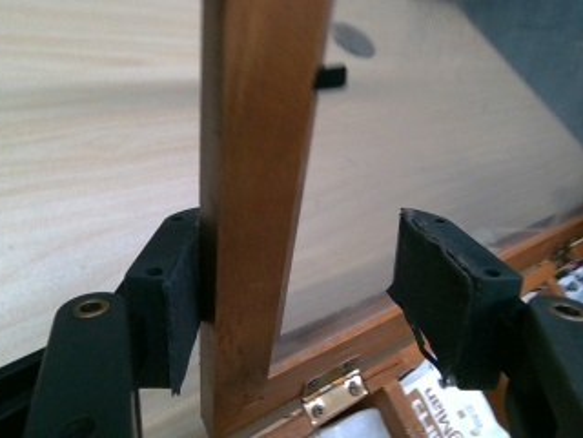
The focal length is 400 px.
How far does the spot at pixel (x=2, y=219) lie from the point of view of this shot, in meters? 0.161 m
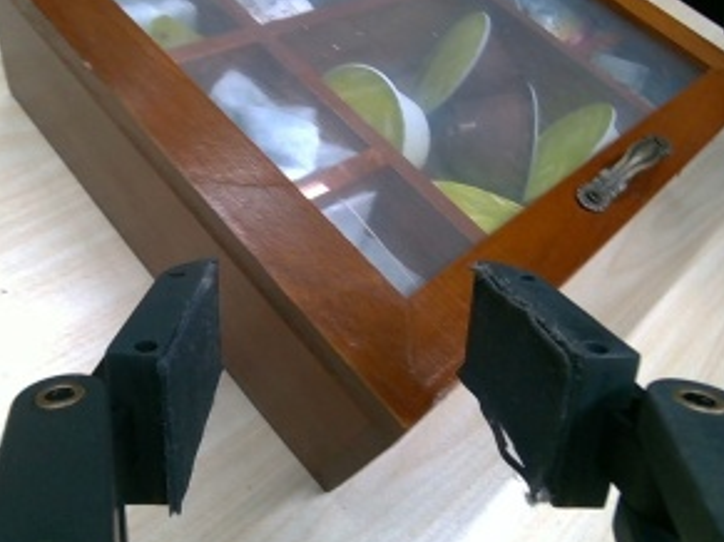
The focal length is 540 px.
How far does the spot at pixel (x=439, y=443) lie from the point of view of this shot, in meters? 0.180 m
